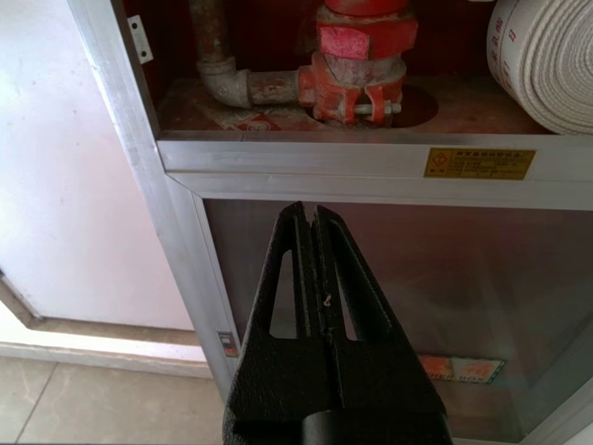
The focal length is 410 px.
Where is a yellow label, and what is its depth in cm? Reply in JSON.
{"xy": [478, 163], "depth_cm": 36.6}
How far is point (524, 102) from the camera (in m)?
0.354
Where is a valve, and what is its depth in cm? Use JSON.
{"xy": [360, 56], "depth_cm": 35.3}
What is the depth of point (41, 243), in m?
0.910
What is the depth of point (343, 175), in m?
0.393
